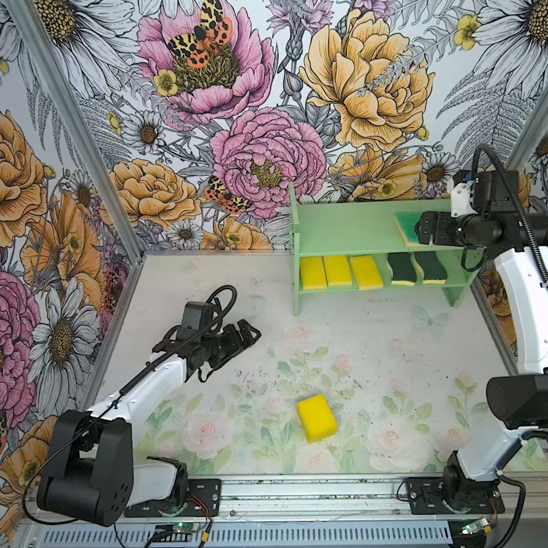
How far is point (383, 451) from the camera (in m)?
0.81
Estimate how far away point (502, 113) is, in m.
0.93
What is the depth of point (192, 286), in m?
1.16
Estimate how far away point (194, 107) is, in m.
0.91
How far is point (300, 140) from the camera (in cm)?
97.6
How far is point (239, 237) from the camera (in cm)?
124.2
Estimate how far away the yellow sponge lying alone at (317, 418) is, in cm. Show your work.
Edge pixels: (309, 398), (325, 438)
True size ≈ 10.2 cm
Apparent size = √((325 − 309)² + (438 − 398)²) = 43 px
Focal length ≈ 350 px
Distance = focal length × true size ÷ apparent size = 350 × 10.2 ÷ 43 = 83.0 cm
